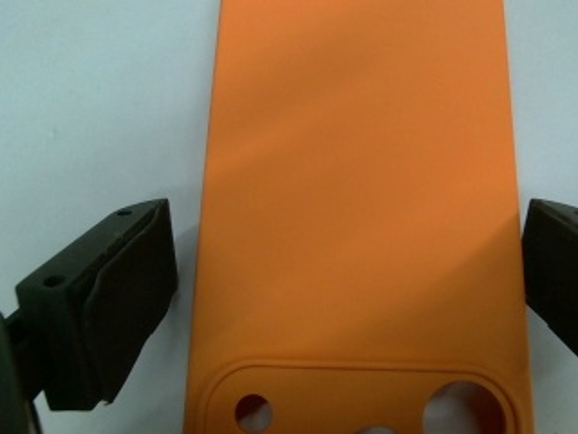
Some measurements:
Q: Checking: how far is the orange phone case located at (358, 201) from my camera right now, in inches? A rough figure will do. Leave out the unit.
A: 3
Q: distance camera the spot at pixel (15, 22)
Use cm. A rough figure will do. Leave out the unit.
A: 12
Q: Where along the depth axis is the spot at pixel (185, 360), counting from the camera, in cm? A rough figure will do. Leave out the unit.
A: 10
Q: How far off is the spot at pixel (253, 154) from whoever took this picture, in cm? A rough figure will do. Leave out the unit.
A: 9
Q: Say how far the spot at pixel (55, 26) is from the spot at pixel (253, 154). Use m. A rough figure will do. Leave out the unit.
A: 0.08
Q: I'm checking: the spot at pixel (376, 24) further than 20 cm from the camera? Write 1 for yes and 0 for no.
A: 0
